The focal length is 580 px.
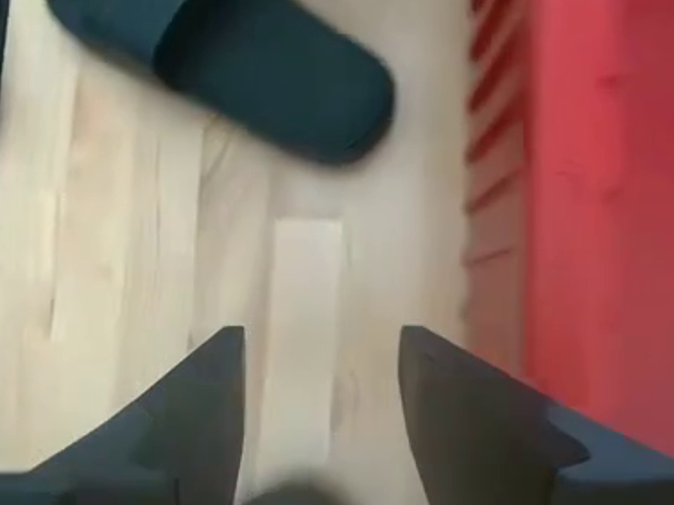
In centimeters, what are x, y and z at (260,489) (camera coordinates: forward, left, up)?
(34.8, 4.7, -14.3)

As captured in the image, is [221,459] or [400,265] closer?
[221,459]

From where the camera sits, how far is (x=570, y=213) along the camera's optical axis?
0.154 m

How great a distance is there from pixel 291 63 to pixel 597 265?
241 millimetres

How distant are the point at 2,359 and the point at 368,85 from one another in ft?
0.959

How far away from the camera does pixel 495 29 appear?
28.9 cm

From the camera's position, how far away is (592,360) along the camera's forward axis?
14.9 cm

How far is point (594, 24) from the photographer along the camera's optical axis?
0.159m

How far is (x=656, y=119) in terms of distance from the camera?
1.175 ft

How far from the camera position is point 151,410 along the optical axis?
2.72 inches

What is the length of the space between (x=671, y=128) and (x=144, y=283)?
1.082 feet

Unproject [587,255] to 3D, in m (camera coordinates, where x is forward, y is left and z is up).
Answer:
(0.151, -0.061, -0.001)

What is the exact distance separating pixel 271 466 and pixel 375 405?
0.239 ft

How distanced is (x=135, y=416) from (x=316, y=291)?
11.46 inches

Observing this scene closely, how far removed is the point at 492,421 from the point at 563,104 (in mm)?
110

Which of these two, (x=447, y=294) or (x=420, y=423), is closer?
(x=420, y=423)

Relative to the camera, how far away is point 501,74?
0.271 metres

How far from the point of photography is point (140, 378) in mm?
357

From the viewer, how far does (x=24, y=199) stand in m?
0.372

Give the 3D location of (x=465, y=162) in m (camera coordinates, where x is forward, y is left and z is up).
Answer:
(0.361, -0.076, 0.055)

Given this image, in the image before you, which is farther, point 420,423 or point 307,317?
point 307,317

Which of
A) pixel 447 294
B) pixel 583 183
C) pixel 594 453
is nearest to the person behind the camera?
pixel 594 453

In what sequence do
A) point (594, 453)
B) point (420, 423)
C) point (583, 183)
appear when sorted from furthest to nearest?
point (583, 183) > point (420, 423) > point (594, 453)
